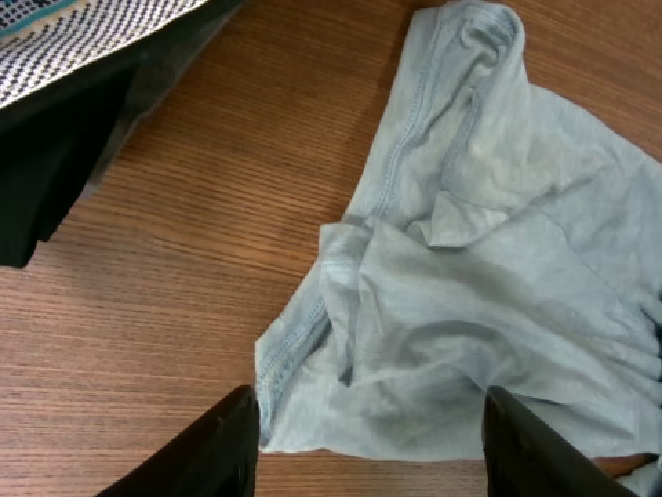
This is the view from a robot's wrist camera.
Relative to the camera, the spot at <575, 188> sits at a depth of 245 mm.
Along the camera's viewing axis, the spot at <6, 436> is 200 mm out.
From the viewpoint of this photo, the spot at <646, 162> is 253 mm away.
From where the picture was taken, the spot at <73, 373> is about 203 mm away.
The estimated depth of the spot at <382, 312> from the camera is 207 mm.
The distance from the spot at <373, 142> to the spot at <382, 312> is 81 mm.
